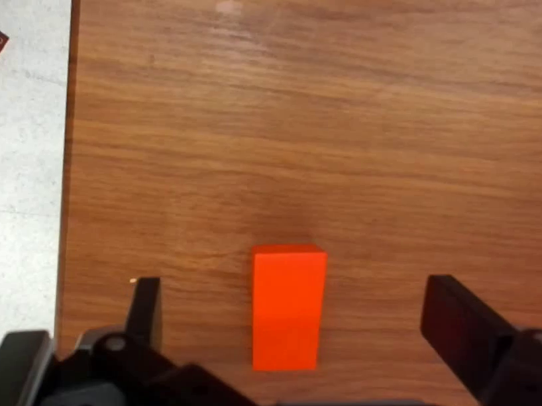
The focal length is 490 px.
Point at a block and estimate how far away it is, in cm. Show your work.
Location: (287, 265)
Edges: (252, 307), (321, 307)
Size in pixels = 321 - 252 = 69 px
Real size ~ 3.0 cm
Distance = focal length * real size / size in pixels = 490 * 3.0 / 69 = 21.3 cm
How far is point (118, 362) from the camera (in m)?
0.107
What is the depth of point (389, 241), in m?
0.235
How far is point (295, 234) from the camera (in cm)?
23.5
